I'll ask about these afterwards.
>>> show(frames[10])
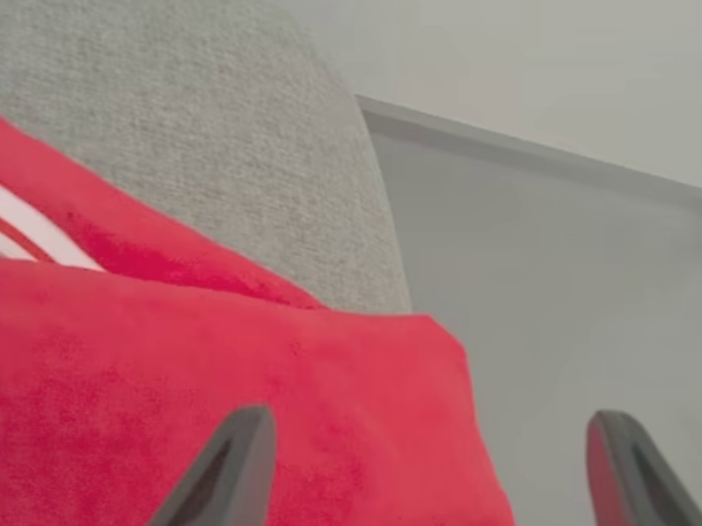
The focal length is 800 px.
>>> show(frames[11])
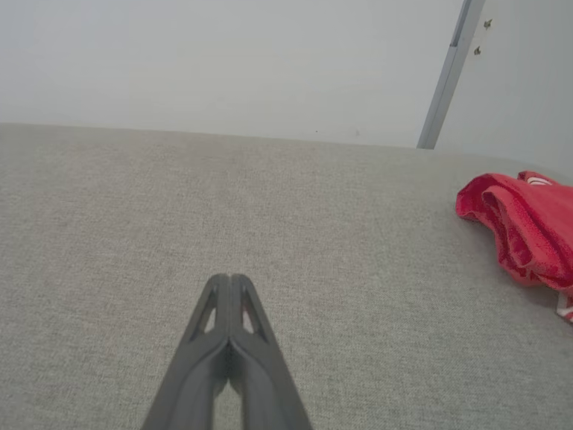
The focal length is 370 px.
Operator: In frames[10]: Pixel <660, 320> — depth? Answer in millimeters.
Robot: 928mm
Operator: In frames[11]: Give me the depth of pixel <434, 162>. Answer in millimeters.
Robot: 415mm
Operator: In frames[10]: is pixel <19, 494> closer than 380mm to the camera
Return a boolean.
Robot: True
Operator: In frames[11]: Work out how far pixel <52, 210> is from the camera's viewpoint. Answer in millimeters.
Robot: 262mm
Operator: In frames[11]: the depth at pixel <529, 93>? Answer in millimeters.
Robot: 684mm
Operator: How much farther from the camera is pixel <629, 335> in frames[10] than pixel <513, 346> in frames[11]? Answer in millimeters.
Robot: 675mm
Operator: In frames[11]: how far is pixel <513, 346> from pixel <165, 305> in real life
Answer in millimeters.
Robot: 192mm
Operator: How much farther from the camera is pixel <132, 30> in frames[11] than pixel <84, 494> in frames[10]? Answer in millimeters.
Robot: 357mm
